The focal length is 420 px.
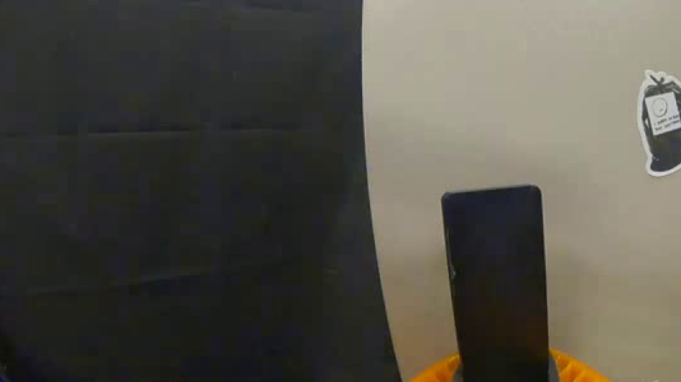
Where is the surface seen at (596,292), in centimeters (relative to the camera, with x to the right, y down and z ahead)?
(11.3, 5.6, 15.6)

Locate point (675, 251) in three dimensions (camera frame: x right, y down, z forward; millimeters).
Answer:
(156, 37, 145)

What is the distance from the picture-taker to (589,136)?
0.152 m

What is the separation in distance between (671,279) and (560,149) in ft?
0.319

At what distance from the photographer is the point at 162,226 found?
0.757 m

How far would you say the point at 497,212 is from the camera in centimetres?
12.6

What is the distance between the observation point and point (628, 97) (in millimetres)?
147

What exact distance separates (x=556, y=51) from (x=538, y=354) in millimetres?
145

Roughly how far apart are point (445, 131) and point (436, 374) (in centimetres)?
10.6

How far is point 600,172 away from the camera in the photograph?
153mm

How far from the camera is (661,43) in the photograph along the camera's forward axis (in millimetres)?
140

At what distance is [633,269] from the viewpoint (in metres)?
0.151

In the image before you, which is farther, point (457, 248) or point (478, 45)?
point (478, 45)

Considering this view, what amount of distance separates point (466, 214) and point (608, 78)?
0.105 metres

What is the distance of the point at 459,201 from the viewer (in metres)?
0.128

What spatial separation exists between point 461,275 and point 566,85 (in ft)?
0.345

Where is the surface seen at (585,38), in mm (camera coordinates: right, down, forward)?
(105, -80, 148)

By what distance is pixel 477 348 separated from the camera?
5.03 inches

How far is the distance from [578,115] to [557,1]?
6.2 centimetres
